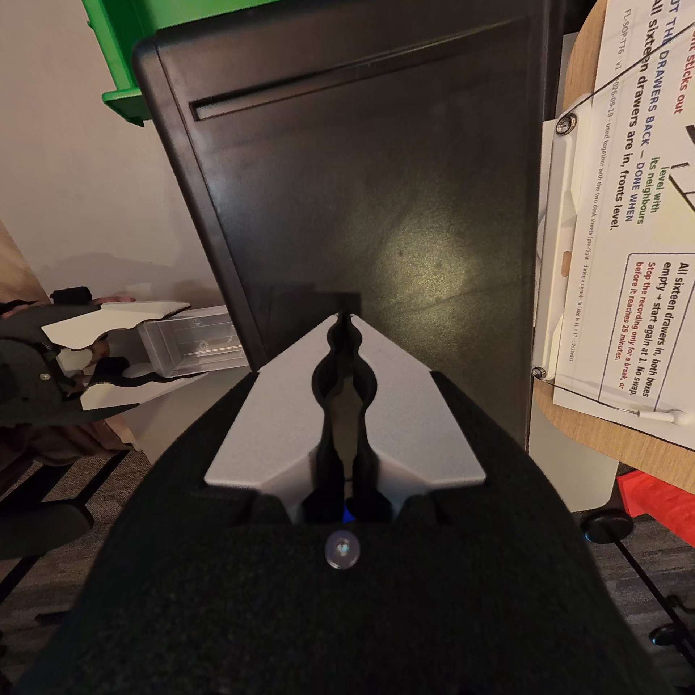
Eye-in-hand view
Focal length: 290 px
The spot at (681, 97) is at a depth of 160 millimetres.
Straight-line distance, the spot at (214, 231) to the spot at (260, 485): 118 millimetres.
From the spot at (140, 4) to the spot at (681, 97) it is 410 millimetres.
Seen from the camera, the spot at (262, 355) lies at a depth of 161 millimetres.
